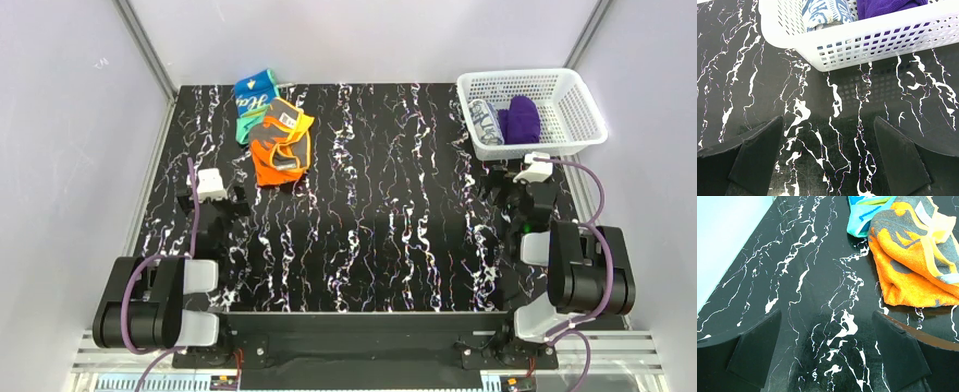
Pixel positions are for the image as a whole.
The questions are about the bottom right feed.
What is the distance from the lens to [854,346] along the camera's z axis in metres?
0.213

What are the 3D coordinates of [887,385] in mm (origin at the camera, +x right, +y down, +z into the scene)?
(70, 106, 187)

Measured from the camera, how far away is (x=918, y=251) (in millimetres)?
218

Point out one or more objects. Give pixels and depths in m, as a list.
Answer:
- orange towel (910,273): 0.230 m
- hard marbled table (799,257): 0.303 m
- teal towel (864,212): 0.330 m

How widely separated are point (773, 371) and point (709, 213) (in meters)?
0.295

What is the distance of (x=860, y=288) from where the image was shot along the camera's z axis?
25.8cm

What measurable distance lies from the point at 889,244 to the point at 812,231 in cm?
16.6

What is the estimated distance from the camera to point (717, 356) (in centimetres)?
6.3

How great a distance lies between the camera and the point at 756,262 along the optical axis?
1.000 feet

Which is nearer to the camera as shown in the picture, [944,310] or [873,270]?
[944,310]

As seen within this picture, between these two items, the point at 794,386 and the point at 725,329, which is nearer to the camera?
the point at 794,386

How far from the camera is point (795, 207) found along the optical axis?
0.392 m

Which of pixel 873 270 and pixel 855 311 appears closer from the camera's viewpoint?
pixel 855 311

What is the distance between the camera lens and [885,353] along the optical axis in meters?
0.117

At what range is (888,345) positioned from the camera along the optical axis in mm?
113

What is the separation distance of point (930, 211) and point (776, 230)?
32.9cm

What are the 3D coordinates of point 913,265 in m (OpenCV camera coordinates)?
(0.116, -0.042, 0.217)

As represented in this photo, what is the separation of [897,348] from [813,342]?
0.458ft
